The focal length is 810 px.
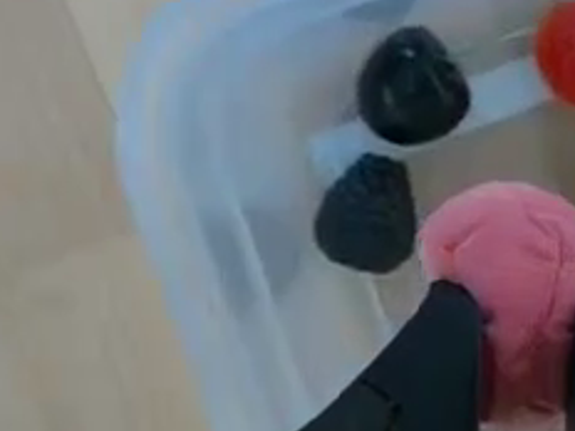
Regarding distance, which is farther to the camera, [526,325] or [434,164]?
[434,164]

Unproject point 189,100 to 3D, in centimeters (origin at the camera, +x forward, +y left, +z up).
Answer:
(19.6, 2.2, 2.8)

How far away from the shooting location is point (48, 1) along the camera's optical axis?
0.206 metres

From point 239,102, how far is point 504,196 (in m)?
0.107

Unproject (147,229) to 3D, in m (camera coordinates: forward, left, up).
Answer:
(0.206, 0.033, -0.003)

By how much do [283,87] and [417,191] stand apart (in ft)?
0.135

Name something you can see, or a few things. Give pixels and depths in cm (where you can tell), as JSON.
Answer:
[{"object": "clear tupperware", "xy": [244, 73]}, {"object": "round pinkish-red fruit", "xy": [511, 276], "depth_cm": 9.6}]

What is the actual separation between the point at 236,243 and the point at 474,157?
63 millimetres

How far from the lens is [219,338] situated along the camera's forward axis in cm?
21.1

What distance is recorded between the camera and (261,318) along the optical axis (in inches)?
8.24

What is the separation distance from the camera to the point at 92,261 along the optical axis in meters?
0.215

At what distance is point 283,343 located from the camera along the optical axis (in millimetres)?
210

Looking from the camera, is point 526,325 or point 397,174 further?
point 397,174

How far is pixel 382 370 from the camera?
7.6 cm

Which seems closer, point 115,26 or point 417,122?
point 417,122

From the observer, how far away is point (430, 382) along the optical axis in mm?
73

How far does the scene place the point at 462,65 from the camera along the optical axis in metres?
0.186

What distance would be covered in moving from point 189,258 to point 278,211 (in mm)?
25
